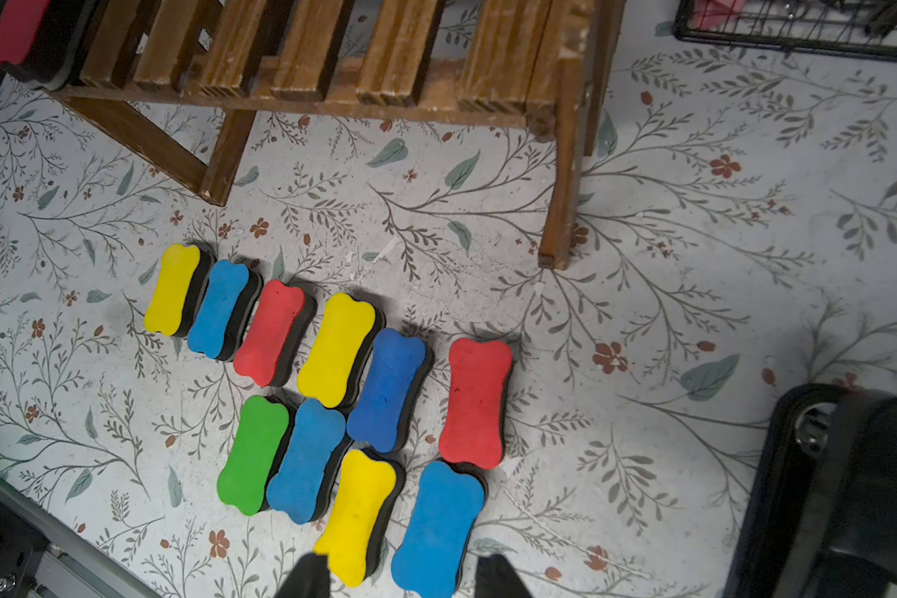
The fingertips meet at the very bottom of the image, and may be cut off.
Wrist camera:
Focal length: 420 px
Q: My fingers vs the red eraser at 481,363: how far apart, left to right in millimeters? Positive means left.
A: -45
Q: My fingers vs the black stapler at 860,450: how far apart, left to right in millimeters? Positive means left.
A: -177
Q: My fingers vs the yellow eraser at 371,479: how far apart, left to right in millimeters? Positive means left.
A: 22
Q: My fingers vs the blue eraser at 426,566: how far apart, left to right in millimeters? Count left as positive.
A: -11
Q: Measured only along the gripper's pointing direction, how far away from the fingertips is the yellow eraser at 371,479 in millimeters?
A: 138
Q: In gripper-forward terms, how far away is the red eraser at 481,363 from the tips in millimeters?
A: 162
Q: In gripper-forward terms, how far away is the black stapler at 860,450 from the tips in millimeters?
A: 69
